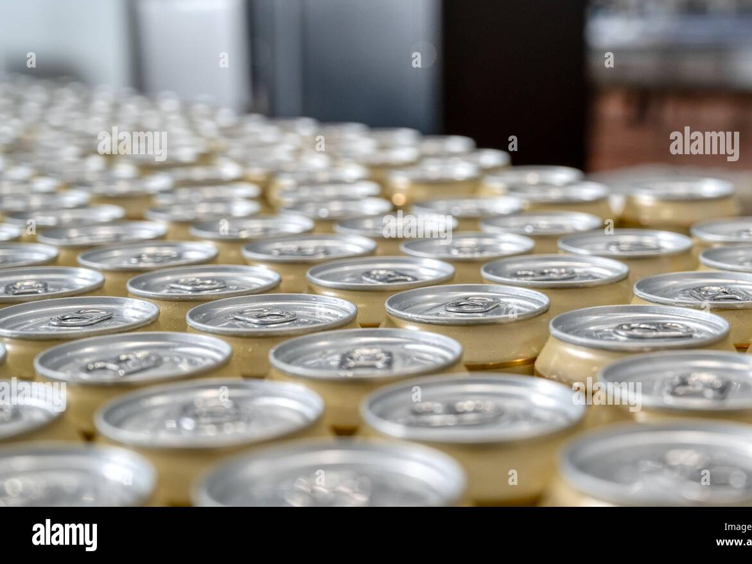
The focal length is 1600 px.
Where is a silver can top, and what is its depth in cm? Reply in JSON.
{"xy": [209, 414], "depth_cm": 37.0}
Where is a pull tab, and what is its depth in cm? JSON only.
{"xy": [455, 413], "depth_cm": 37.0}
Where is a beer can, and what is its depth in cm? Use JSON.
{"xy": [334, 475], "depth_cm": 34.0}
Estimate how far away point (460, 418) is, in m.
0.367
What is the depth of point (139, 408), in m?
0.371
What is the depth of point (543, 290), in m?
0.469
